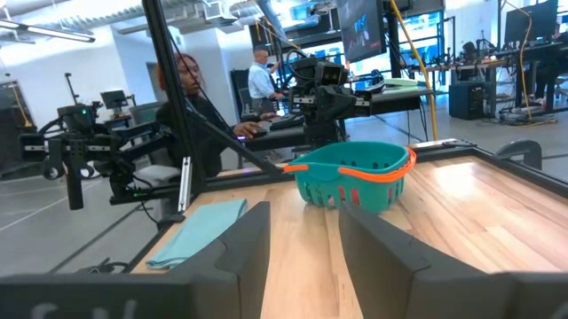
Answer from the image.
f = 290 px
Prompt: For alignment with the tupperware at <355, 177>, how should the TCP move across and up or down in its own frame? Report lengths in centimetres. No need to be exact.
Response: Right by 11 centimetres; down by 14 centimetres

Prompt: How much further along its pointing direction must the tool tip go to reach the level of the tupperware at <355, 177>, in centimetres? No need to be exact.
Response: Around 35 centimetres

